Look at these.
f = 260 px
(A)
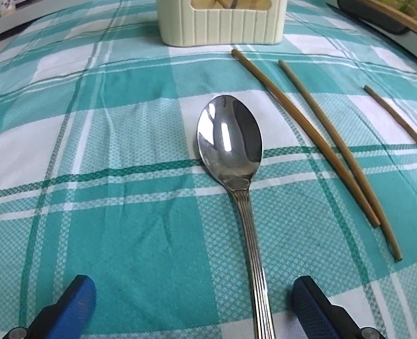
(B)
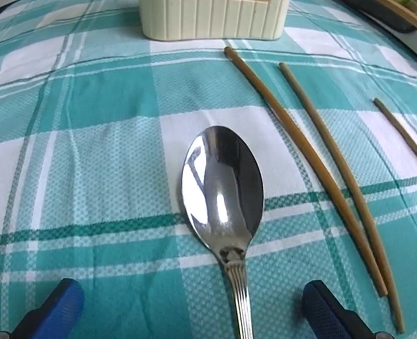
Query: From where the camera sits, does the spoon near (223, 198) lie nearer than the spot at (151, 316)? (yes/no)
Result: No.
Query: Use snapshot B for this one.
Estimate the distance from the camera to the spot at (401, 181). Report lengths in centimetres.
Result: 16.1 centimeters.
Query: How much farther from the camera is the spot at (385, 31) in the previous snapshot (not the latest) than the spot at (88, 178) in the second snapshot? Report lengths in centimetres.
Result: 31.4 centimeters.
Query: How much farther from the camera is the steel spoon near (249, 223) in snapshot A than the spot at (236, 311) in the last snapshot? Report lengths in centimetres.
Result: 3.2 centimeters.
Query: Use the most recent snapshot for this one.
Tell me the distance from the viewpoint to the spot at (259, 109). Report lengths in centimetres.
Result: 18.3 centimeters.
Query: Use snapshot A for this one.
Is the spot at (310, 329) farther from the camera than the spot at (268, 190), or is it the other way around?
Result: The spot at (268, 190).
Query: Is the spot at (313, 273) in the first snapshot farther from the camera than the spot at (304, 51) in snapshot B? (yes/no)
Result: No.
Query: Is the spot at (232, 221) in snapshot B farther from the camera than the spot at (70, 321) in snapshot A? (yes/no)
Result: Yes.
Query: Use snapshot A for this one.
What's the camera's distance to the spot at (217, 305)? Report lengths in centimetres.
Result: 10.3 centimeters.
